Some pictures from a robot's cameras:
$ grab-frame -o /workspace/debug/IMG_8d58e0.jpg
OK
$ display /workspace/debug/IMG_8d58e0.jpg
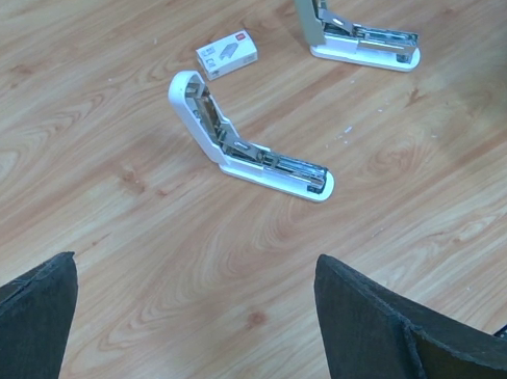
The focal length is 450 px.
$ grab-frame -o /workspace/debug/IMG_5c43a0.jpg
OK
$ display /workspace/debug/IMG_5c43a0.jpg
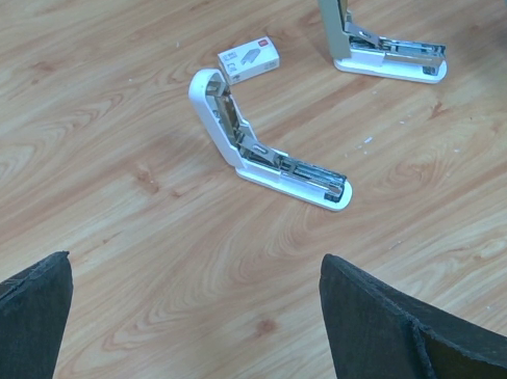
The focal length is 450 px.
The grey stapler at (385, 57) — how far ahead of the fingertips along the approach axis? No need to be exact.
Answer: 12 inches.
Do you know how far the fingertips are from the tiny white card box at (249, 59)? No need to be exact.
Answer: 13 inches.
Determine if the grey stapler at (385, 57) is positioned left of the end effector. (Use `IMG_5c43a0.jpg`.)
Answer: Nope.
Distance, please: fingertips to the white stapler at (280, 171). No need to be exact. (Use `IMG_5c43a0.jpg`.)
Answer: 10 inches.
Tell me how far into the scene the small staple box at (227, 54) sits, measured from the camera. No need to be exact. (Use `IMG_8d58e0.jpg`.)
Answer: 17 inches.
